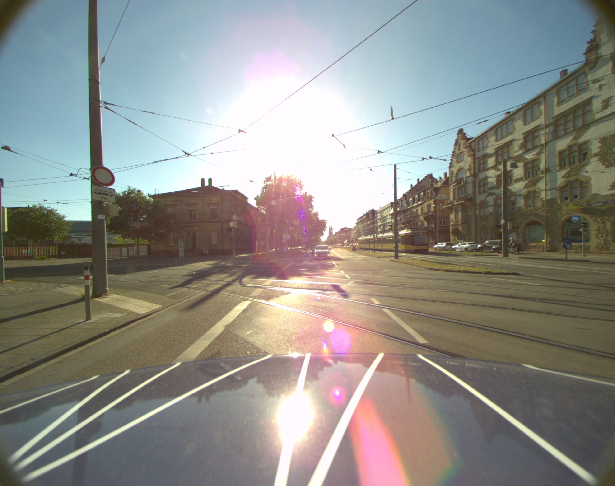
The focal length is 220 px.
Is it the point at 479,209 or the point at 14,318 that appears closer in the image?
the point at 14,318

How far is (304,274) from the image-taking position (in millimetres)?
11434

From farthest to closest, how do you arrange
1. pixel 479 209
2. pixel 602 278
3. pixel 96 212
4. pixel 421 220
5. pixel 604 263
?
pixel 421 220
pixel 479 209
pixel 96 212
pixel 604 263
pixel 602 278

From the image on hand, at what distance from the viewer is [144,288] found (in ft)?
28.0

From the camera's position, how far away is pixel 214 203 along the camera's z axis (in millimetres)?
34743

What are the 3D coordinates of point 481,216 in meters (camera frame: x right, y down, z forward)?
(27.88, -4.69, 34.80)

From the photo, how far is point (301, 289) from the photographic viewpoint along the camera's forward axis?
7713 mm

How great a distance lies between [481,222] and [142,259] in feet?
162

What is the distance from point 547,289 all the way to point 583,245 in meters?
20.9

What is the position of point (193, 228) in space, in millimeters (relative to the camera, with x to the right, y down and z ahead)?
(-18464, -2692, 34770)

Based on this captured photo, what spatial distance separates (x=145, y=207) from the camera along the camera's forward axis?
27134 mm

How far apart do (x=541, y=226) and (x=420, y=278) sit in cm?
2921

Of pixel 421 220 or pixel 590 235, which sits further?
pixel 421 220

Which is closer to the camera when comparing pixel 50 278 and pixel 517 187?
pixel 50 278

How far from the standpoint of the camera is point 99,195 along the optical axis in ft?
20.8

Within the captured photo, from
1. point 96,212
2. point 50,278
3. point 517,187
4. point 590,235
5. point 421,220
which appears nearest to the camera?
point 50,278

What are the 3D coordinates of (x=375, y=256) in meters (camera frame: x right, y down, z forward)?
(7.04, 1.16, 22.82)

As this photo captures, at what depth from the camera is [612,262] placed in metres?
12.8

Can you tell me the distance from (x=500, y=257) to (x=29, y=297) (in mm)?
27195

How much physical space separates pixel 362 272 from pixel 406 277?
8.14 ft

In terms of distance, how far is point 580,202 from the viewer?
21635 millimetres

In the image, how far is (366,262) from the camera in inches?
666

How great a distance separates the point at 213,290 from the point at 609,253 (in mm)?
31286
